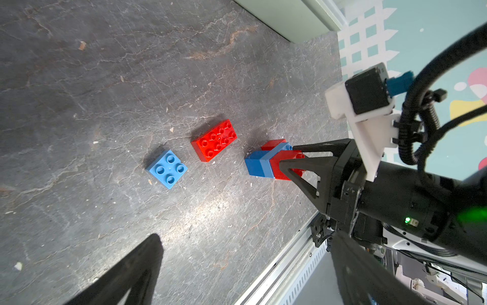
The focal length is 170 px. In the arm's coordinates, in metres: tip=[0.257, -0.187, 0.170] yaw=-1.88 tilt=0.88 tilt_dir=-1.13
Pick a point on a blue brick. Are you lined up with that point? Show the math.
Blue brick: at (166, 168)
Where the gripper would land if lowered vertically: (162, 200)
Error right in the image ≈ -0.003 m
Error up in the image ≈ 0.037 m
Image right, in the arm's axes = (cos(yaw), sin(yaw)) = (cos(-1.88), sin(-1.88)) = (-0.304, -0.953)
Image up, in the arm's axes = (-sin(yaw), cos(yaw)) = (0.953, -0.304)
Move = error right × image right + error up × image up = -0.003 × (-0.304, -0.953) + 0.037 × (0.953, -0.304) = (0.036, -0.008) m
Goal = tip + move = (0.257, -0.187) + (0.036, -0.008) = (0.293, -0.195) m
Length of the move = √(0.036² + (-0.008)²) = 0.037 m
Lined up (within 0.02 m)? 0.037 ≥ 0.02, so no
